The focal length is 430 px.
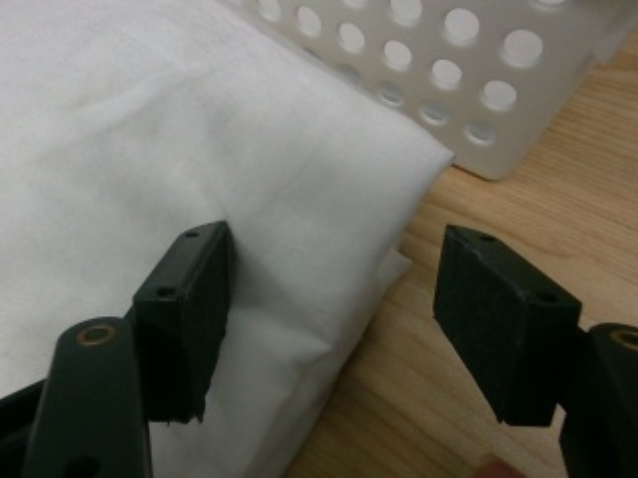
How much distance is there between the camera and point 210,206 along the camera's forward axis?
0.112 metres

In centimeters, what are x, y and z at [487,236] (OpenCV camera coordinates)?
(3.4, -0.1, 9.1)

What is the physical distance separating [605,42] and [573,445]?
3.39 inches

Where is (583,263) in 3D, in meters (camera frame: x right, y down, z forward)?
(0.080, 0.008, 0.137)

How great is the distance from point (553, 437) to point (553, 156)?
0.092m

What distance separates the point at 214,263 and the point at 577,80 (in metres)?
0.099

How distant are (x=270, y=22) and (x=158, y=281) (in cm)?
11.3

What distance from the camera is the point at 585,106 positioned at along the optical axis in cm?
16.5

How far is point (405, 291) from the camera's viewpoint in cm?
13.4

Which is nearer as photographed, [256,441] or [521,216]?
[256,441]

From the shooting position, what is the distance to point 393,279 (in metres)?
0.135

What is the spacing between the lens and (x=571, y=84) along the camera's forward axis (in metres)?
0.112

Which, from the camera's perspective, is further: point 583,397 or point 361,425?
point 361,425

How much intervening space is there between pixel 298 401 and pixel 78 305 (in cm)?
7.2

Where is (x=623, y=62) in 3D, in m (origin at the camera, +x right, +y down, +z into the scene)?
(0.117, -0.068, 0.175)

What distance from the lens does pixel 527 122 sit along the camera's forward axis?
0.125 meters

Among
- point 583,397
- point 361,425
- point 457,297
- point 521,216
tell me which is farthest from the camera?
point 521,216

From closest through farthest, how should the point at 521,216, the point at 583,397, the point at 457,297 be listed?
the point at 583,397 → the point at 457,297 → the point at 521,216

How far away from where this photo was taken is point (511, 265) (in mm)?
79

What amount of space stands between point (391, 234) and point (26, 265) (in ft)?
0.387

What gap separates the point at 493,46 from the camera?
4.44 inches

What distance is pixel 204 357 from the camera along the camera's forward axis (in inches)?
3.13

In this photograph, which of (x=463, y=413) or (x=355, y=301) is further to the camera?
(x=463, y=413)
